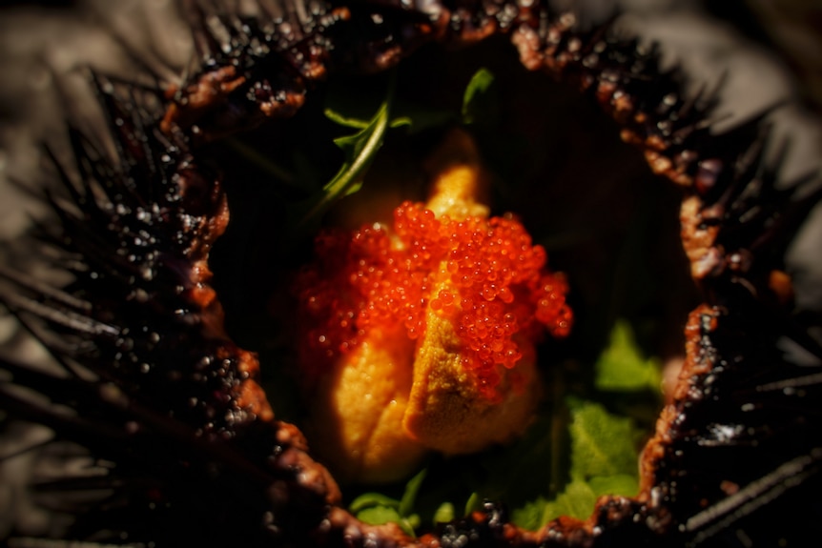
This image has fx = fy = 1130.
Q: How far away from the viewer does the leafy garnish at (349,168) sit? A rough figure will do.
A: 133mm
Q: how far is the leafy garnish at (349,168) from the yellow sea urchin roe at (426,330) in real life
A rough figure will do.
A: 22mm
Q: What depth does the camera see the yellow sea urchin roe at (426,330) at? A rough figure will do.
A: 127mm
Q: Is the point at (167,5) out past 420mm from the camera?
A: no
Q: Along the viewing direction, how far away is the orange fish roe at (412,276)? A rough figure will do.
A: 134mm
